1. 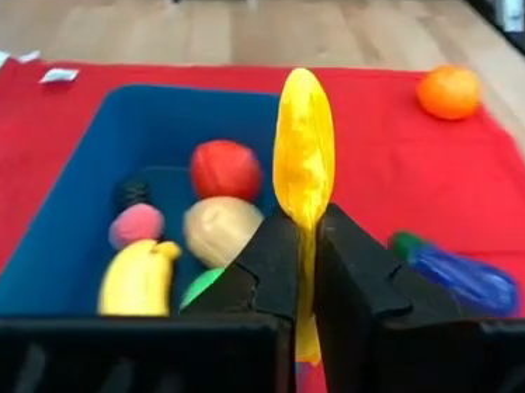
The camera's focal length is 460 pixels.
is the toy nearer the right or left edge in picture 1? Left
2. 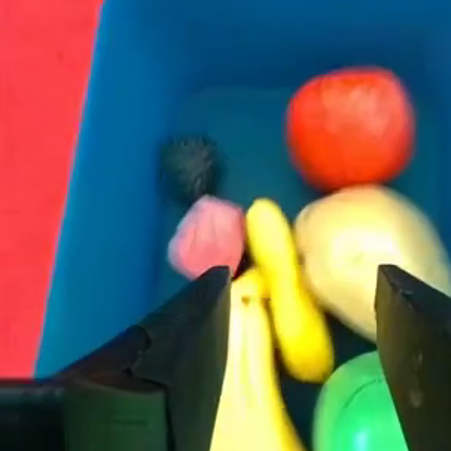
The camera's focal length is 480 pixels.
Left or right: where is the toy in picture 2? Right
